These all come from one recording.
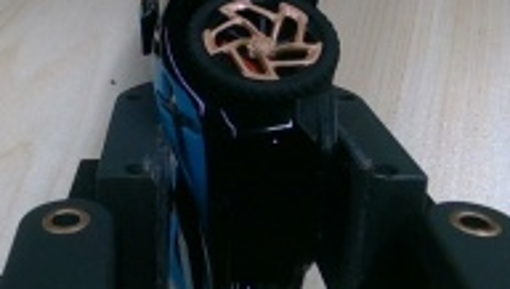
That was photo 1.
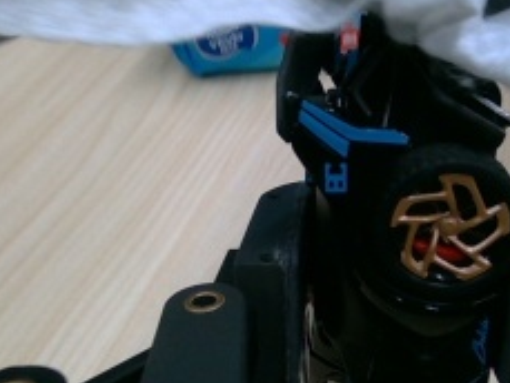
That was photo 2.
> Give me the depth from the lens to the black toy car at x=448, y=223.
The black toy car at x=448, y=223 is at a depth of 7.0 cm.
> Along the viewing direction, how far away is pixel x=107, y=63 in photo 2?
The estimated depth of pixel x=107, y=63 in photo 2 from the camera is 34.0 cm.
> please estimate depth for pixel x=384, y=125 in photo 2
Seen from the camera, pixel x=384, y=125 in photo 2 lies at a depth of 7.5 cm.
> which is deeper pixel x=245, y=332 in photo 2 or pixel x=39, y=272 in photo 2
Of pixel x=245, y=332 in photo 2 and pixel x=39, y=272 in photo 2, the one farther from the camera is pixel x=39, y=272 in photo 2.
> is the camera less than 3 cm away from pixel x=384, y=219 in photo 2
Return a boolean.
False
